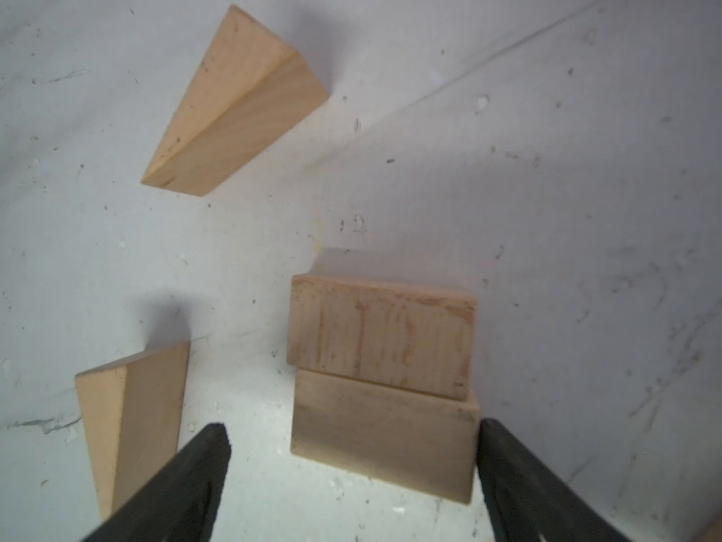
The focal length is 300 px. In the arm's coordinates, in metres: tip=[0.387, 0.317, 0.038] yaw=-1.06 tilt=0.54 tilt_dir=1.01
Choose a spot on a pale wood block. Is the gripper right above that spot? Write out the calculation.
Pale wood block: at (396, 435)
Spot straight below the gripper: (355, 430)
Gap right in the image ≈ 0.014 m
Gap up in the image ≈ 0.000 m
Image right, in the arm's axes = (cos(yaw), sin(yaw)) = (cos(-1.06), sin(-1.06)) = (0.489, -0.872)
Image up, in the arm's axes = (-sin(yaw), cos(yaw)) = (0.872, 0.489)
Move = gap right × image right + gap up × image up = 0.014 × (0.489, -0.872) + 0.000 × (0.872, 0.489) = (0.007, -0.012) m
Goal = tip + move = (0.387, 0.317) + (0.007, -0.012) = (0.394, 0.305) m
Length of the move = √(0.007² + (-0.012)²) = 0.014 m
Lined up (within 0.02 m)? 0.014 < 0.02, so yes
